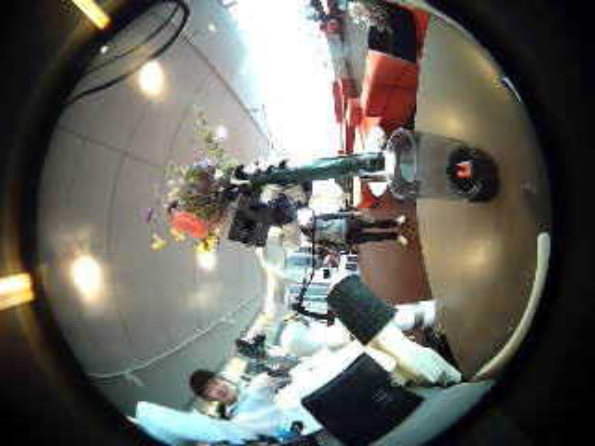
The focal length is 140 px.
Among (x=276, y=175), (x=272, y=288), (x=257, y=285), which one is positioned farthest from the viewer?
(x=257, y=285)

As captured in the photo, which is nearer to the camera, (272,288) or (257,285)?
(272,288)

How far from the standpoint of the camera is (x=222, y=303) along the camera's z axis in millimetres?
1997

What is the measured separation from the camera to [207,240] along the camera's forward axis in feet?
0.923

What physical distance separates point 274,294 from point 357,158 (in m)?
0.476

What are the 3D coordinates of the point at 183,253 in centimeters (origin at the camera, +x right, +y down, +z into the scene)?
(-139.7, 43.0, 147.1)

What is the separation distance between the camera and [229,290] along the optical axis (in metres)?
2.261

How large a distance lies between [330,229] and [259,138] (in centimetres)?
372.4

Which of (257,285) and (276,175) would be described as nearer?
(276,175)

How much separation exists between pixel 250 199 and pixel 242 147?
347.8 centimetres

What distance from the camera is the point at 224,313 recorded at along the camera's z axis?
1990 millimetres

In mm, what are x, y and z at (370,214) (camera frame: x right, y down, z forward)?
(1799, -121, 3001)

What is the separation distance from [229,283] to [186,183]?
2594mm

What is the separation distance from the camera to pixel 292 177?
0.717 feet

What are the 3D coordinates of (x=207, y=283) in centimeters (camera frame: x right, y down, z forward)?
(-128.6, 95.3, 179.1)

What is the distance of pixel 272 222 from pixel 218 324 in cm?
259.6

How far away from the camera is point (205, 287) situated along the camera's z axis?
173.8 centimetres

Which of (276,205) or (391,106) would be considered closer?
(276,205)

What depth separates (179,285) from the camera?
1315mm

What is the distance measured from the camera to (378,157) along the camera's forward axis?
0.178 m

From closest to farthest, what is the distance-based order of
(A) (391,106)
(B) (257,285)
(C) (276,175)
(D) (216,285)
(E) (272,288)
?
(C) (276,175), (E) (272,288), (A) (391,106), (D) (216,285), (B) (257,285)

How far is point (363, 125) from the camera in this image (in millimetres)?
1844

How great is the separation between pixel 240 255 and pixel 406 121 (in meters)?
3.513
